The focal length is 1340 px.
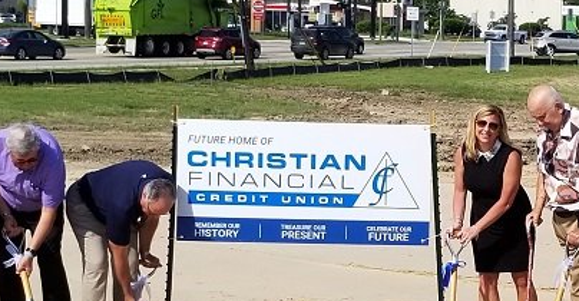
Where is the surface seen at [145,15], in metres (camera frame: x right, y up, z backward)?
(-6.00, 5.65, -55.71)

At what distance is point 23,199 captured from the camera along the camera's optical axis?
8.85 m

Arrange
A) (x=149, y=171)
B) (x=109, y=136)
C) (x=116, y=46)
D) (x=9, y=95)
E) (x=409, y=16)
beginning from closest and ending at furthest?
(x=149, y=171)
(x=109, y=136)
(x=9, y=95)
(x=116, y=46)
(x=409, y=16)

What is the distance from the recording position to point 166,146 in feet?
71.7

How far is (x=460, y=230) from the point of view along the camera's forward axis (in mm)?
8906

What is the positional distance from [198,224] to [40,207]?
1.08m

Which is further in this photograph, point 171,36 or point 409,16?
point 409,16

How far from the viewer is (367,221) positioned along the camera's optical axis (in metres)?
9.28

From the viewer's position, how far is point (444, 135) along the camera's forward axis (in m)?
25.1

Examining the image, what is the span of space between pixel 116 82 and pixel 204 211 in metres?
26.1

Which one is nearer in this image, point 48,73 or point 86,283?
point 86,283

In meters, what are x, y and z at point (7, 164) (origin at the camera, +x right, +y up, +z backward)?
(-1.85, -0.09, -8.74)

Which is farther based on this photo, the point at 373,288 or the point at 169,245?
the point at 373,288

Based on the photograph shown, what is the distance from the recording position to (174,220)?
29.7 ft

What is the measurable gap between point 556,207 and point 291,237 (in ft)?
5.87

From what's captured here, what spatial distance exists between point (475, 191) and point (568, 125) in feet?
2.49

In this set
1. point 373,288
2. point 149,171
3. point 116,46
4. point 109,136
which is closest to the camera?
point 149,171

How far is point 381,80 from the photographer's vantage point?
128ft

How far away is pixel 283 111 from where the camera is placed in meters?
28.7

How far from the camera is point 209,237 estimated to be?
30.2 feet

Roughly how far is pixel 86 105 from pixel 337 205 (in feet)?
63.8

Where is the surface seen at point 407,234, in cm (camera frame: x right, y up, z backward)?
(82, -58, -934)

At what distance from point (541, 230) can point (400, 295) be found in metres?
3.73
